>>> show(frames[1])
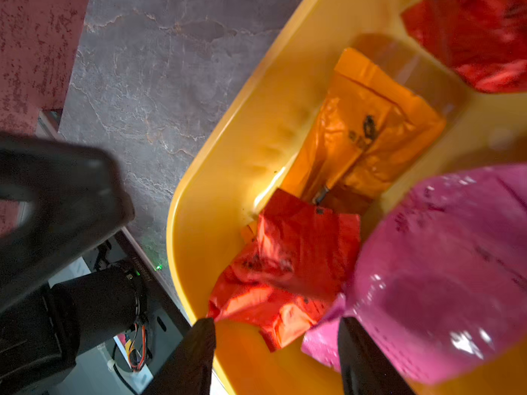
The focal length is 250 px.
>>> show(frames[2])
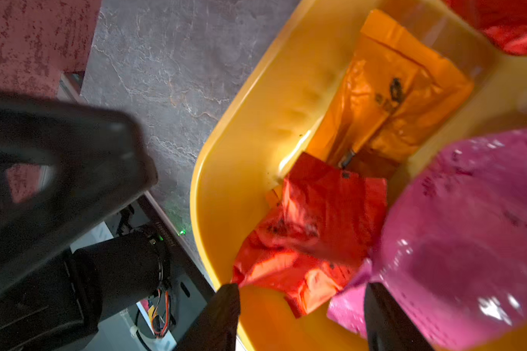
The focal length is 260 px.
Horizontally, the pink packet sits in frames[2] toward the right.
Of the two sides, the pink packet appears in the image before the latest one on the right.
